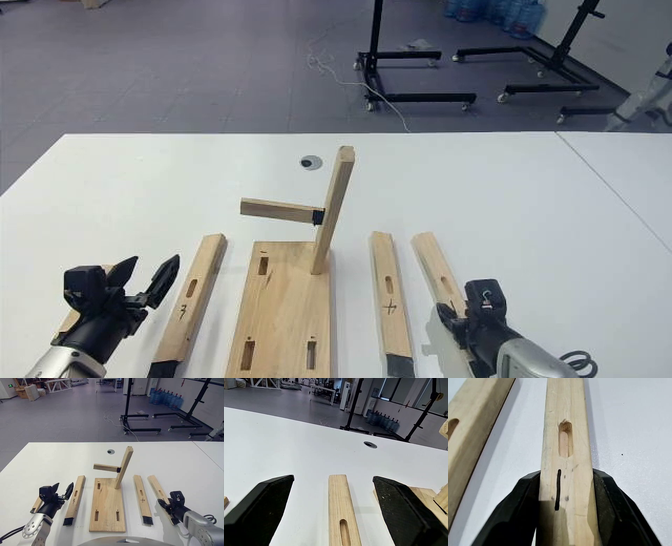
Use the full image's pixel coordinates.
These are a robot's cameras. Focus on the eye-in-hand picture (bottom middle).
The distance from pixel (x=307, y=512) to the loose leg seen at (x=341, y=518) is 57 mm.
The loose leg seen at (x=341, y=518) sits 143 mm from the camera.
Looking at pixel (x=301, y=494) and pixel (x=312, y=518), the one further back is pixel (x=301, y=494).
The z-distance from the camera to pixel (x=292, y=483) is 96 mm.
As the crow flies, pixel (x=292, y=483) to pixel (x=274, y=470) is 147 mm.
